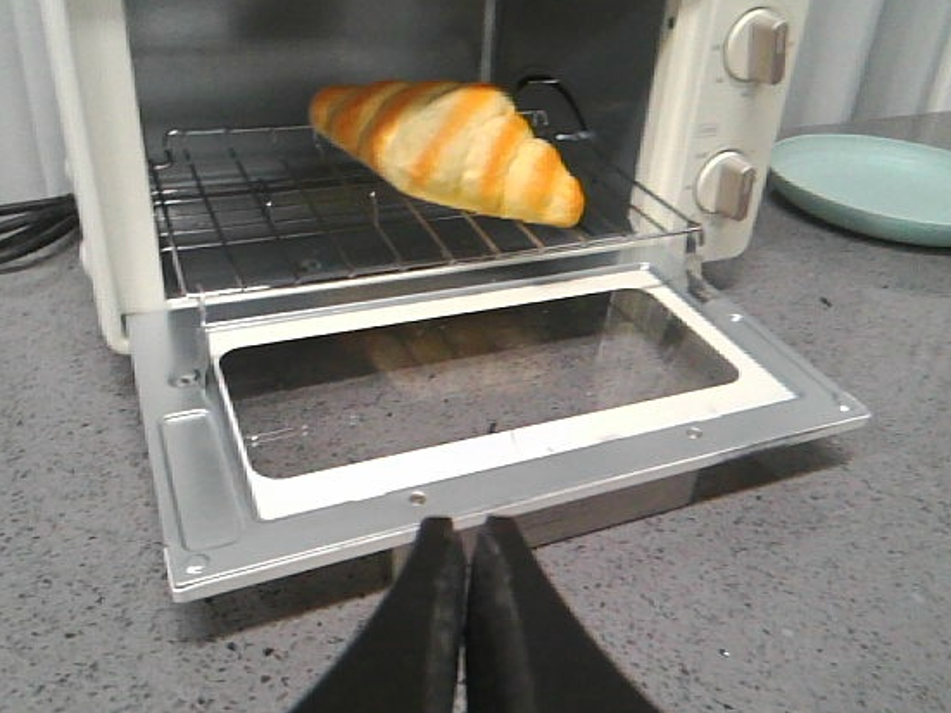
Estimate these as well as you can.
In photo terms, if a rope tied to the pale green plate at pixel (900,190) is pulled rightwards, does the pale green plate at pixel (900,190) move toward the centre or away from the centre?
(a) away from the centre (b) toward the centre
(a)
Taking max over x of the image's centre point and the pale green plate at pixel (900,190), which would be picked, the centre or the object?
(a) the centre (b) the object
(b)
